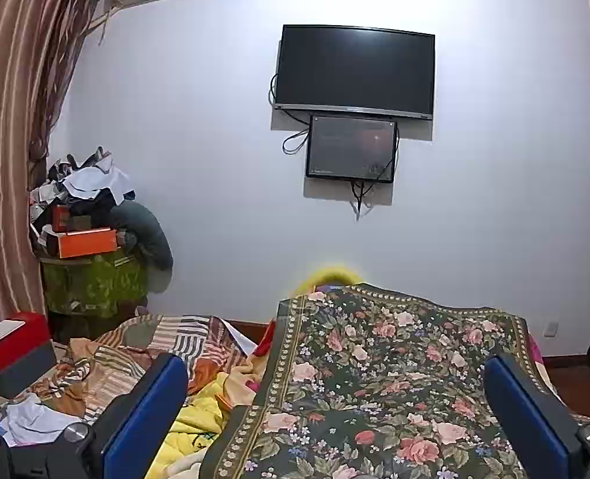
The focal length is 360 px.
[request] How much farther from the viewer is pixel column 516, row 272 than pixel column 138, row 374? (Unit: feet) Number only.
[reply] 2.3
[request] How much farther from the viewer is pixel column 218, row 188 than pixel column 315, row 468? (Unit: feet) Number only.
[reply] 4.4
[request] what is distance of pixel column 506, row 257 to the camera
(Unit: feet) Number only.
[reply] 5.1
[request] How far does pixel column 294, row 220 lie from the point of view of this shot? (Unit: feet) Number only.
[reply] 5.6
